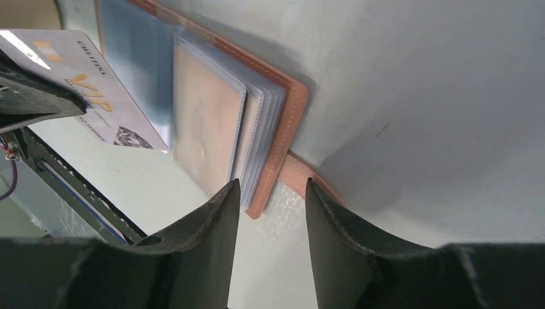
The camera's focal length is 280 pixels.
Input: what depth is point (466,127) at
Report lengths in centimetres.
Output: 10.2 centimeters
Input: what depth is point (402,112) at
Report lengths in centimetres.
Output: 11.2 centimeters
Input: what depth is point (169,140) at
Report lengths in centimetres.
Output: 20.2 centimeters
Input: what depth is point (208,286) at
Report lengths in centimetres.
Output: 7.5 centimeters
